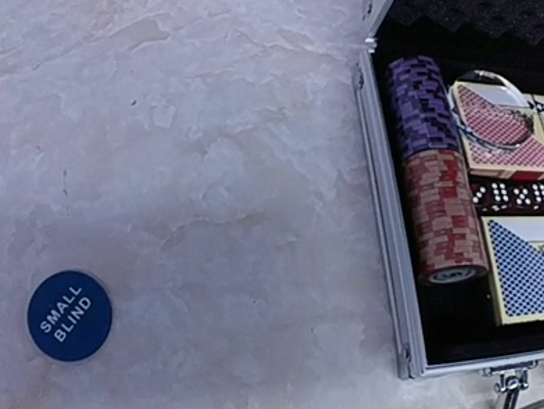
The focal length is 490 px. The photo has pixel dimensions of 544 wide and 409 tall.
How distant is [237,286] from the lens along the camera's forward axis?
0.261 metres

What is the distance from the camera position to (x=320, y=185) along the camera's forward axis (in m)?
0.292

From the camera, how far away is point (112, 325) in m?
0.246

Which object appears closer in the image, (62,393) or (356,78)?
(62,393)

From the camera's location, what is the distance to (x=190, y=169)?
28.9cm

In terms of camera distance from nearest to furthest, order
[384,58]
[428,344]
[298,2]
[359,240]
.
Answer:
[428,344], [359,240], [384,58], [298,2]

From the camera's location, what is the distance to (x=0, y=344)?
234mm

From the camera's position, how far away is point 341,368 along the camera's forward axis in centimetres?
24.6

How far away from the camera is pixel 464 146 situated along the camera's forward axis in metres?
0.286

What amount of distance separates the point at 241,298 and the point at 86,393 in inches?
3.84

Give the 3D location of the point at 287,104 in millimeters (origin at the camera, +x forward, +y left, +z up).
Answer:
(316, -9, 65)

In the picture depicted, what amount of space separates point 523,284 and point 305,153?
6.02 inches

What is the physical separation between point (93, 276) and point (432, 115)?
0.693 ft

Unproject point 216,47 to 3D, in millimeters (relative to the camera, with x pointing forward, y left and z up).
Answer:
(333, 40, 110)

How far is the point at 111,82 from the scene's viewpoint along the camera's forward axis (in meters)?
0.313

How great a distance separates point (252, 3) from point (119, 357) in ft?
0.877

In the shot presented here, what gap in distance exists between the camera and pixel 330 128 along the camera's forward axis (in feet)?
1.020

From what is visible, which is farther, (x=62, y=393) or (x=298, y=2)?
(x=298, y=2)

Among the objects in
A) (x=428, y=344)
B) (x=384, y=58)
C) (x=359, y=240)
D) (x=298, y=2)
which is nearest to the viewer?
(x=428, y=344)

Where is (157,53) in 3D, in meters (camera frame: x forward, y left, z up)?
(0.327, 0.082, 0.105)

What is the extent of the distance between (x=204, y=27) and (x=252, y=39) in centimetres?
3.7

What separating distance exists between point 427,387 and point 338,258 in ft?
0.288
